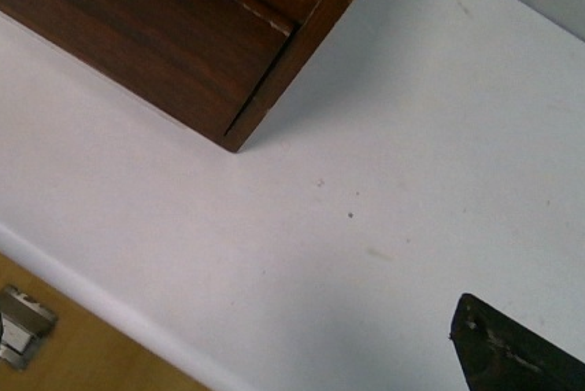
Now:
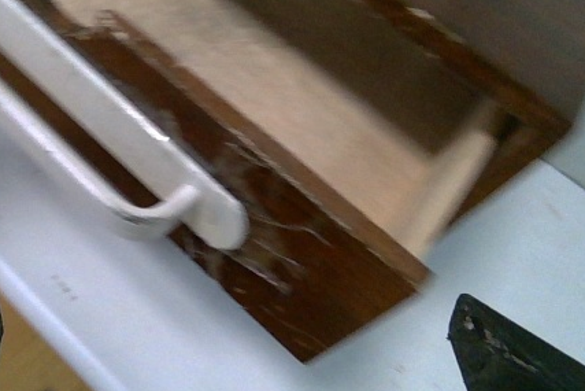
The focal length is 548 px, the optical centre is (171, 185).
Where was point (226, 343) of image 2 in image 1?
[140, 187]
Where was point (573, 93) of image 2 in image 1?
out of view
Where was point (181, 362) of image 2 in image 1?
[94, 213]
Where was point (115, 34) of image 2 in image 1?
out of view
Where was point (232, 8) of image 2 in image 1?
out of view
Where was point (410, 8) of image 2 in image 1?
out of view
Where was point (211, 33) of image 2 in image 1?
out of view
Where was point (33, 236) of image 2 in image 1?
out of view
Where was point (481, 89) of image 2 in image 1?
out of view
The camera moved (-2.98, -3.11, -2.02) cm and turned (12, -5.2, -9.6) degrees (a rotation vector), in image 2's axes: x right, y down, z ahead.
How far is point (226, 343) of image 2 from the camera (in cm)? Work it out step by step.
Same point in image 1: (140, 187)
Lens distortion: small
Without the rotation = (140, 187) rotated by (-12, 5.2, 9.6) degrees = (180, 302)
Disparity in x = 180 - 226 = -46 px
Pixels from centre = 180 - 171 = 9 px
Depth = (focal length × move right - pixels from centre × move ahead) / disparity = (548 × (-2.98) - 9 × (-2.02)) / (-46) = (-1633.04 - (-18.18)) / (-46) = -1614.86 / (-46) = 35.1 cm
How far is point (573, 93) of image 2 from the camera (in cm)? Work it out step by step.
Same point in image 1: out of view, so can't triangulate
Depth by eye ≈ 22.2 cm
